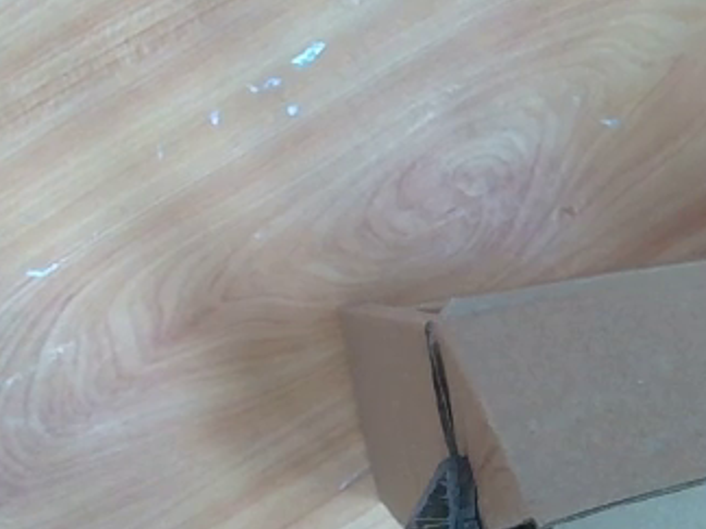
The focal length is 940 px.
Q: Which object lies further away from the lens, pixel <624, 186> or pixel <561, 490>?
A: Pixel <624, 186> is further away.
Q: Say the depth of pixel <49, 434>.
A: It's 0.225 m away.
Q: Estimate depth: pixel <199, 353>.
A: 0.230 m, roughly.
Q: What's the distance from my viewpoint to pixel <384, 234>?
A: Somewhere near 0.237 m.
